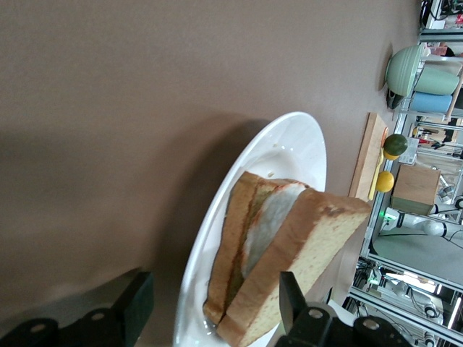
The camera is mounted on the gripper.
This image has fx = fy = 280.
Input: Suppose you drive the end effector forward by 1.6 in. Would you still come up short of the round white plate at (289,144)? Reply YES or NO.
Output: YES.
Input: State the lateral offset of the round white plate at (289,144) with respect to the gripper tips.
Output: Right 2 in.
